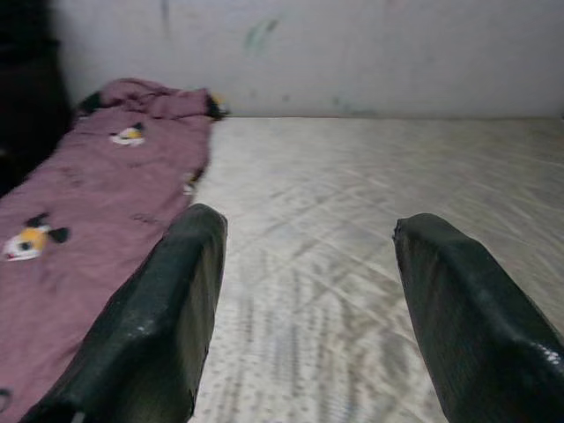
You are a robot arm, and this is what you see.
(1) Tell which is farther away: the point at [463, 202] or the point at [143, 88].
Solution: point at [143, 88]
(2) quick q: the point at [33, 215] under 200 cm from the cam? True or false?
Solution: True.
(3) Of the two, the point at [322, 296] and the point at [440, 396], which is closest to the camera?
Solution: point at [440, 396]
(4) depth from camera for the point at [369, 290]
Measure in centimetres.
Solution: 61.0
